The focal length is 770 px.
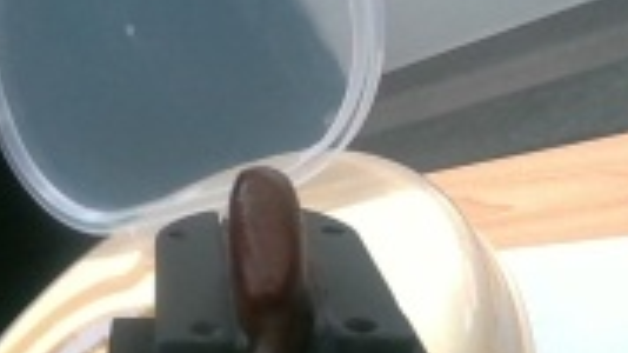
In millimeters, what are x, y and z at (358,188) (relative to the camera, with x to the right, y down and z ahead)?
(11, 4, 213)

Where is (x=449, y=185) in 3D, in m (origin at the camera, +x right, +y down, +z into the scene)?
(0.081, 0.007, 0.498)

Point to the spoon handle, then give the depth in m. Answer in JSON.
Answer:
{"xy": [266, 241], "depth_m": 0.090}

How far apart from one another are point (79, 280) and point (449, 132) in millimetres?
1721

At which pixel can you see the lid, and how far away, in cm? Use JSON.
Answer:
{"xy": [178, 5], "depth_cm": 22.1}

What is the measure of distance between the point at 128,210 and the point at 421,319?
13.0 cm

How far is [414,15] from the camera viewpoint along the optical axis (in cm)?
202.5

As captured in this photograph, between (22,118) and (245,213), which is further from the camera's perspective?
(22,118)

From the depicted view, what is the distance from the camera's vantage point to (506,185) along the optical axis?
470 mm

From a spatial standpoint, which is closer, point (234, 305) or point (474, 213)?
point (234, 305)

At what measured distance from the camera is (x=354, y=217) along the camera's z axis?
204 mm

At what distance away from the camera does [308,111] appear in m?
0.206

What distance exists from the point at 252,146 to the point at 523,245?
23.1 centimetres

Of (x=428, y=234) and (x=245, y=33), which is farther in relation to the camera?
(x=245, y=33)

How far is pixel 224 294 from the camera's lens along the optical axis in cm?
8.8

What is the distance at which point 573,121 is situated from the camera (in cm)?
172.3

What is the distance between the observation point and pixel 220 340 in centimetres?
7.8

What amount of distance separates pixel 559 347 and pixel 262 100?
0.190 metres

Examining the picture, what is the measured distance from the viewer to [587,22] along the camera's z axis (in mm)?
1936
